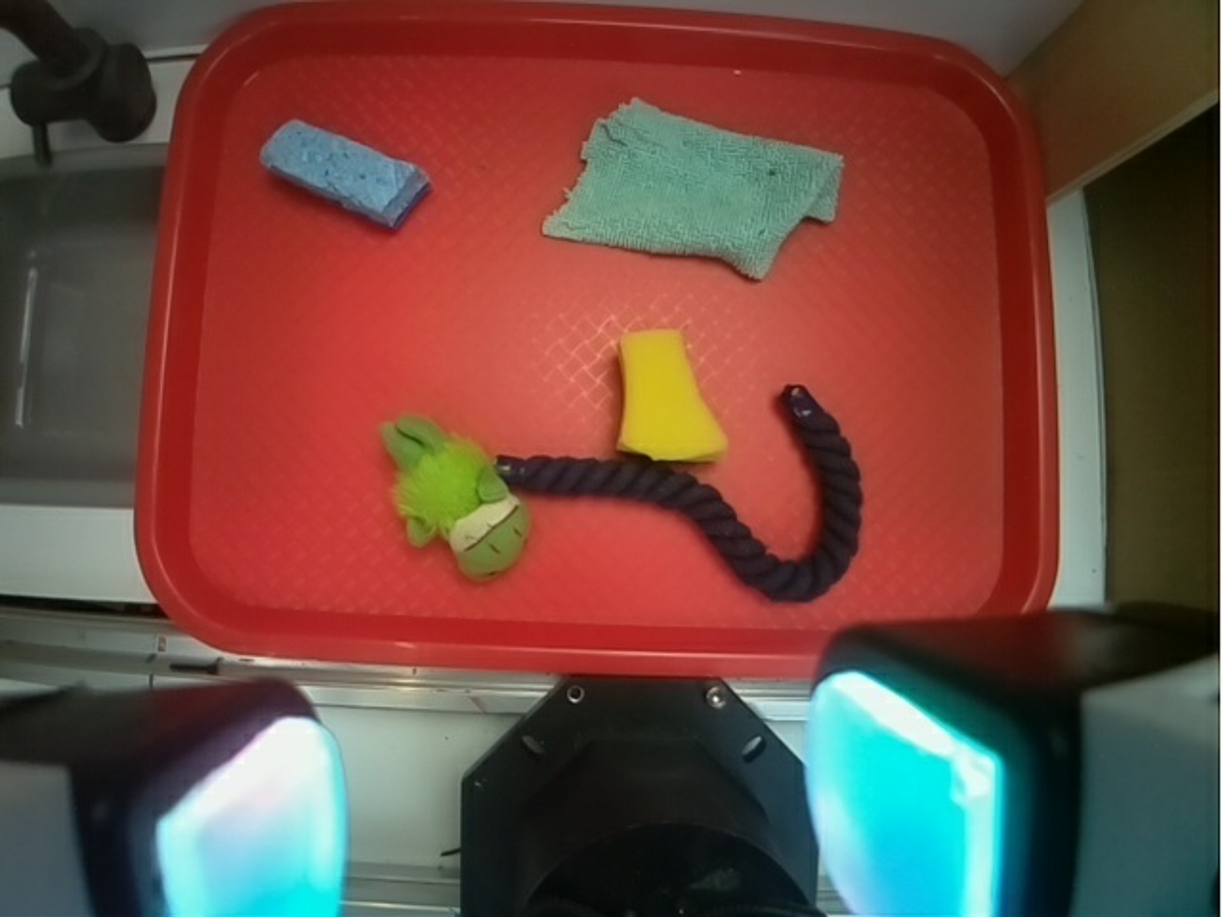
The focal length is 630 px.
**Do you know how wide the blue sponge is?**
29 mm.

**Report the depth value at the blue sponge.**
266 mm.

